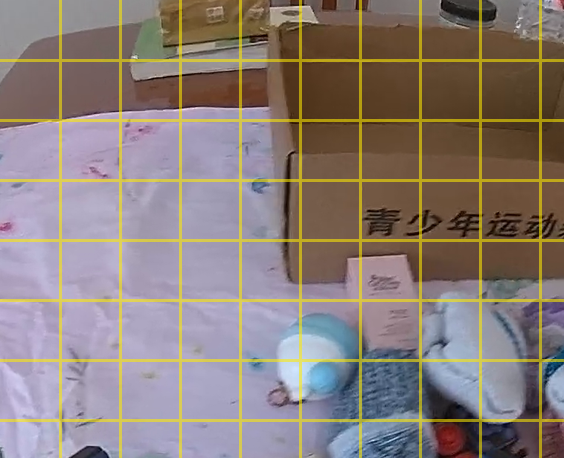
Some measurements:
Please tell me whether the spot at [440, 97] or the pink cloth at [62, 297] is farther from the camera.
spot at [440, 97]

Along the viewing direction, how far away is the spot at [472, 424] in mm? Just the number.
266

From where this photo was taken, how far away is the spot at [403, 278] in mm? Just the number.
343

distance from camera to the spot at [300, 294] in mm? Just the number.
372

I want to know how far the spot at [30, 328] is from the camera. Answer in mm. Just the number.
347

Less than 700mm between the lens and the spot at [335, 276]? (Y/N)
Y

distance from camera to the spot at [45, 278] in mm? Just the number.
383

